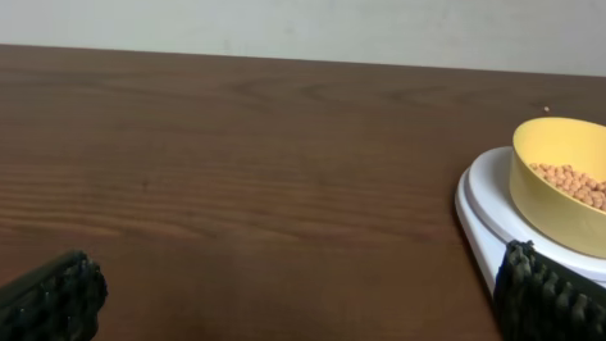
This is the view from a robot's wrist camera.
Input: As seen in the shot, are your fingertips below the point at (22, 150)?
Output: yes
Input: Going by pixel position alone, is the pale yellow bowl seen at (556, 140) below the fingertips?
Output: no
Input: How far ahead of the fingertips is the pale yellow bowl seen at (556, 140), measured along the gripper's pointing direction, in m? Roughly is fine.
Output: 0.23 m
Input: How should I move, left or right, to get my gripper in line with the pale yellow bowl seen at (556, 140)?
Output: right
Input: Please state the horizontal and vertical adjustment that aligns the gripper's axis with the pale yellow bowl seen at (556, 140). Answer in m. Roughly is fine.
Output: right 0.21 m, then down 0.09 m
